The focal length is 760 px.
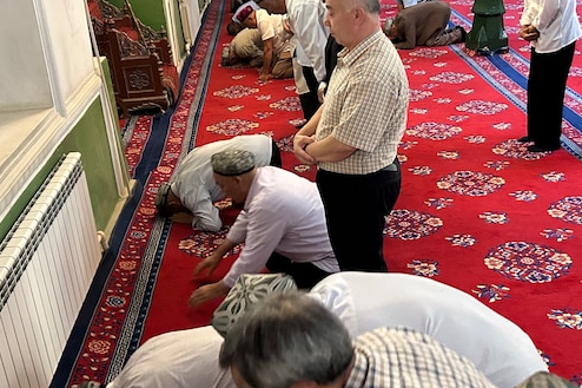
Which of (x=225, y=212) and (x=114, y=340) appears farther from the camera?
(x=225, y=212)

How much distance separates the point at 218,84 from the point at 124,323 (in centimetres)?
479

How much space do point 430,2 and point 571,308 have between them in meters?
6.22

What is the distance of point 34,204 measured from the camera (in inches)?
126

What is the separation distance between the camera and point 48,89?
377 cm

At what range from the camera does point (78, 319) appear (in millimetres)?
3689

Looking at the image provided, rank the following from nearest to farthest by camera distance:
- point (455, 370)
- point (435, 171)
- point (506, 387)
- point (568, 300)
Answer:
point (455, 370) < point (506, 387) < point (568, 300) < point (435, 171)

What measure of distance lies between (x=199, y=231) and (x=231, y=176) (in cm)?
137

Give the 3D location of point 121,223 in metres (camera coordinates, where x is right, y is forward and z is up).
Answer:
(-1.04, 4.81, -0.19)

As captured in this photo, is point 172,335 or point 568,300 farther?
point 568,300

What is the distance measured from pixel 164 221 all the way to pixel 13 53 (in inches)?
58.0

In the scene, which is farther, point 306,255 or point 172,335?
point 306,255

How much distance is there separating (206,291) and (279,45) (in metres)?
5.18

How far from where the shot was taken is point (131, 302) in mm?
3857

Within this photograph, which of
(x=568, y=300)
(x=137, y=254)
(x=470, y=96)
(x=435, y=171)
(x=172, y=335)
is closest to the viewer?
(x=172, y=335)

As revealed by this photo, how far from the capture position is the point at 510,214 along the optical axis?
4488 mm

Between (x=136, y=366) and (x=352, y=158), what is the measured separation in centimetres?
126

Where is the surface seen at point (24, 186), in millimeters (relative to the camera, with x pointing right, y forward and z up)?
(-1084, 3204, 24)

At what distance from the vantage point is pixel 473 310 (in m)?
2.04

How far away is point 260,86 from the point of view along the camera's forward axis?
25.9 ft

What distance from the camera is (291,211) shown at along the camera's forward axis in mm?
3388

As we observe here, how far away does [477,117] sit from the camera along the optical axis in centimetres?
636

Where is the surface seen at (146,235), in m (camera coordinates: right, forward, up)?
(-0.86, 4.64, -0.25)
